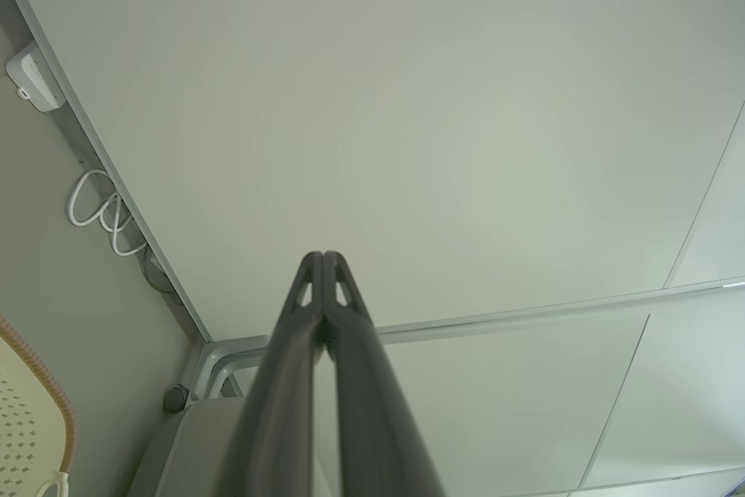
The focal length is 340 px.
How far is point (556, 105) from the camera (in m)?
0.576
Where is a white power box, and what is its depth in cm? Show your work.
Location: (27, 67)
Opposite edges: (17, 89), (51, 71)
Size in the image = √((51 - 17)² + (89 - 71)²) = 38 px
Real size ≈ 6.2 cm
Depth = focal length · real size / size in the image = 340 · 6.2 / 38 = 55.5 cm
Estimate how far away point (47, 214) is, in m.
0.573
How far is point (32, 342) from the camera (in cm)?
50.9
